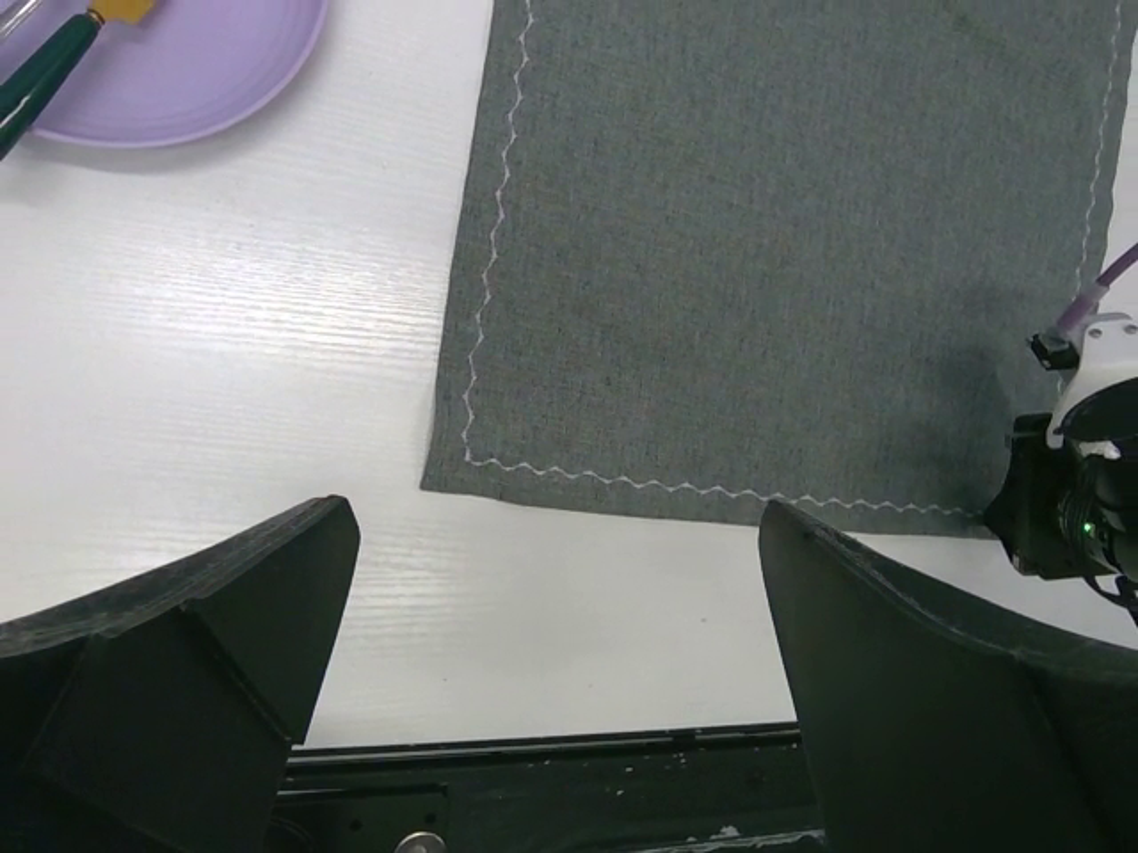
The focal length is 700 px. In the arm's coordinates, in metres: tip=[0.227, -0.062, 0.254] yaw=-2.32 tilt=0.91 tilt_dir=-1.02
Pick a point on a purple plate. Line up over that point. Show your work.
Purple plate: at (180, 73)
Spot straight below the gripper: (426, 448)
Gap right in the image ≈ -0.118 m
Gap up in the image ≈ 0.181 m
Image right, in the arm's axes = (cos(yaw), sin(yaw)) = (cos(-2.32), sin(-2.32)) = (-0.681, -0.732)
Image up, in the arm's axes = (-sin(yaw), cos(yaw)) = (0.732, -0.681)
Move = gap right × image right + gap up × image up = -0.118 × (-0.681, -0.732) + 0.181 × (0.732, -0.681) = (0.213, -0.037) m
Goal = tip + move = (0.227, -0.062) + (0.213, -0.037) = (0.440, -0.099) m
Length of the move = √(0.213² + (-0.037)²) = 0.216 m
Lined up before the move (within 0.02 m)? 0.216 ≥ 0.02, so no
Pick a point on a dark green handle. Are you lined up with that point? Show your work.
Dark green handle: at (54, 61)
Spot straight below the gripper: (426, 448)
Gap right in the image ≈ -0.159 m
Gap up in the image ≈ 0.166 m
Image right, in the arm's axes = (cos(yaw), sin(yaw)) = (cos(-2.32), sin(-2.32)) = (-0.681, -0.732)
Image up, in the arm's axes = (-sin(yaw), cos(yaw)) = (0.732, -0.681)
Move = gap right × image right + gap up × image up = -0.159 × (-0.681, -0.732) + 0.166 × (0.732, -0.681) = (0.230, 0.003) m
Goal = tip + move = (0.227, -0.062) + (0.230, 0.003) = (0.457, -0.059) m
Length of the move = √(0.230² + 0.003²) = 0.230 m
Lined up (within 0.02 m)? 0.230 ≥ 0.02, so no
